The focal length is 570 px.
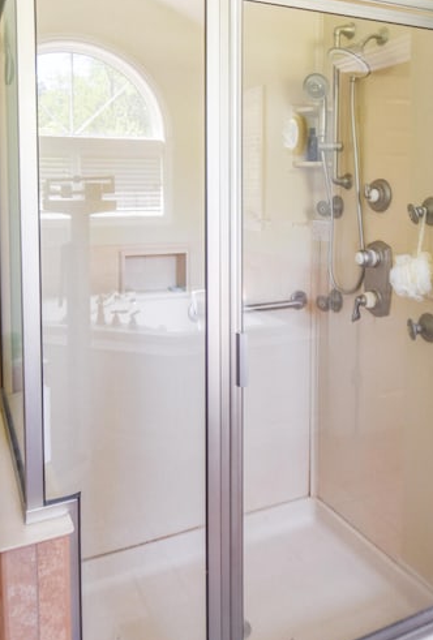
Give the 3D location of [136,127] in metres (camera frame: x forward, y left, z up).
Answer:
(1.94, 0.28, 0.69)

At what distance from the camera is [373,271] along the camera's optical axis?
6.78ft

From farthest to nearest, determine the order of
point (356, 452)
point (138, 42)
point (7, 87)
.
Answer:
point (356, 452) > point (138, 42) > point (7, 87)

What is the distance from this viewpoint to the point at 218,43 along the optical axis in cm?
126

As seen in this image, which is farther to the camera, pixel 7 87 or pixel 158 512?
pixel 158 512

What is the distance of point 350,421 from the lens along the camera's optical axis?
2330mm

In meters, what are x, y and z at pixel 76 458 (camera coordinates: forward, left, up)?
(1.63, 0.38, -0.36)

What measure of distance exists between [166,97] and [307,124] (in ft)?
1.70

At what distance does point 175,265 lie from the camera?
2.04 m

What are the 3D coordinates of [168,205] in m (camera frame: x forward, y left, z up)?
(1.99, 0.17, 0.42)

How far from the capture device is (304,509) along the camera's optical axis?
243cm

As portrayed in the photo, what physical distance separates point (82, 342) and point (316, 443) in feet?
3.51

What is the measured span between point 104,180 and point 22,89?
82 cm

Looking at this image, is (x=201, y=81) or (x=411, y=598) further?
(x=411, y=598)

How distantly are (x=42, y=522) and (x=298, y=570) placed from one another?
124cm

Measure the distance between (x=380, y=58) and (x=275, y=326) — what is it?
1.04 metres

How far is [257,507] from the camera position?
81.3 inches

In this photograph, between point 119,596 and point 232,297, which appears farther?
point 119,596

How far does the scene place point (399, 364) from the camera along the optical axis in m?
2.05

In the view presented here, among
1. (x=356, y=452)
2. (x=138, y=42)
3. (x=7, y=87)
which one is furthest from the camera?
(x=356, y=452)

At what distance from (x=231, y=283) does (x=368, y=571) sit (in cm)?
137

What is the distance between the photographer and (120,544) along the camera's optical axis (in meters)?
2.07

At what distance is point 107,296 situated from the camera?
2.05 metres
